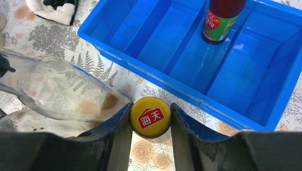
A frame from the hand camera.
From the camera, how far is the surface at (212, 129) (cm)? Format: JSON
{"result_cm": 28.5}
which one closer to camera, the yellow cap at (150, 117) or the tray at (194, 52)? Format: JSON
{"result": "yellow cap"}
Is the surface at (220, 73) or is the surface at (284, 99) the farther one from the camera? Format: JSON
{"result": "surface at (220, 73)"}
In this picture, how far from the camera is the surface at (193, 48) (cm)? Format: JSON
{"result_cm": 32.6}
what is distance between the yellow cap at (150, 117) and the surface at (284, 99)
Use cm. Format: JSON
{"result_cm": 19.8}
